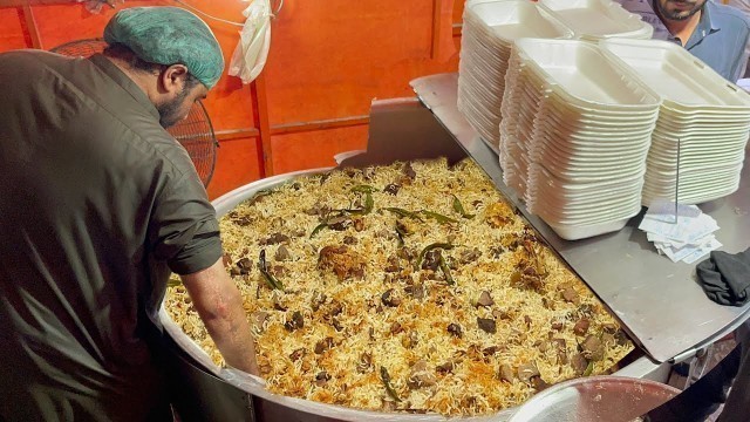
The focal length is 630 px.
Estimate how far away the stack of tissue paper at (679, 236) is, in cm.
214.1
